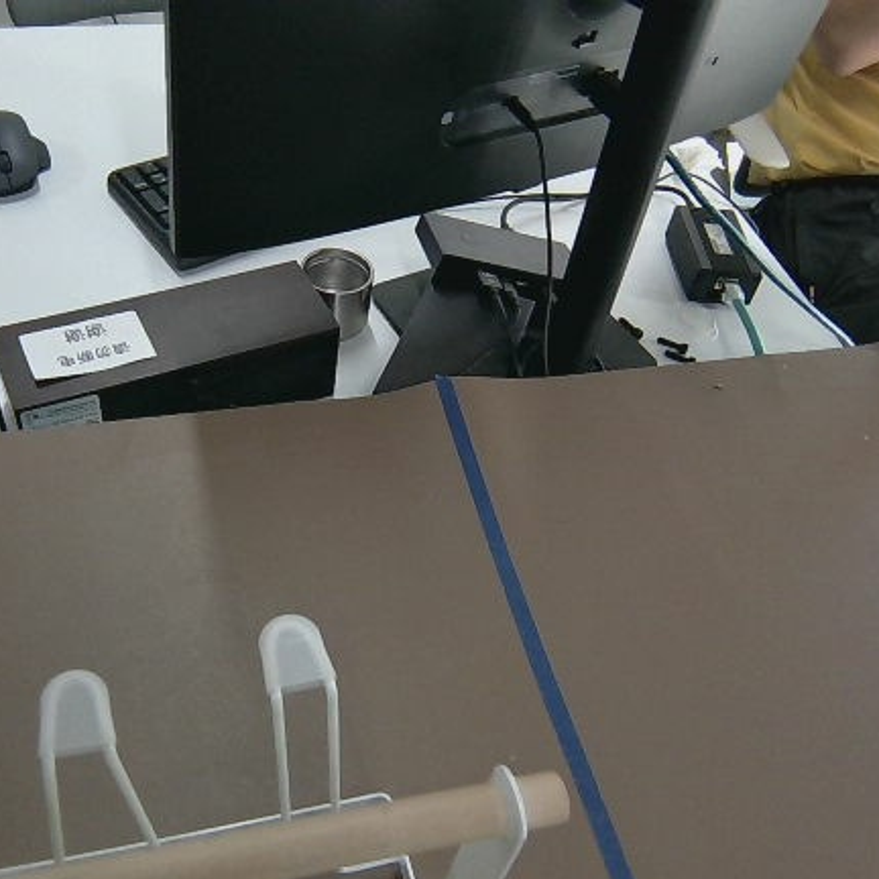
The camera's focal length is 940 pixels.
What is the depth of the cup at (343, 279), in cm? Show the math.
Real span ≈ 6.6 cm
Endpoints: (327, 248), (367, 324)
Apparent span = √((367 − 327)² + (324 − 248)²) = 86 px
Depth = focal length × real span ÷ apparent span = 940 × 6.6 ÷ 86 = 72.1 cm
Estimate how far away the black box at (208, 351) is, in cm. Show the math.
Real span ≈ 22.3 cm
Endpoints: (8, 396), (334, 323)
Apparent span = √((334 − 8)² + (396 − 323)²) = 334 px
Depth = focal length × real span ÷ apparent span = 940 × 22.3 ÷ 334 = 62.8 cm
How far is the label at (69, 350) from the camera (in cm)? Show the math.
Real span ≈ 8.0 cm
Endpoints: (27, 360), (146, 333)
Apparent span = √((146 − 27)² + (360 − 333)²) = 122 px
Depth = focal length × real span ÷ apparent span = 940 × 8.0 ÷ 122 = 61.6 cm
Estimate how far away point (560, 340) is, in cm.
67.8
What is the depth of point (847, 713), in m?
0.464
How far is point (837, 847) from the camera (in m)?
0.421
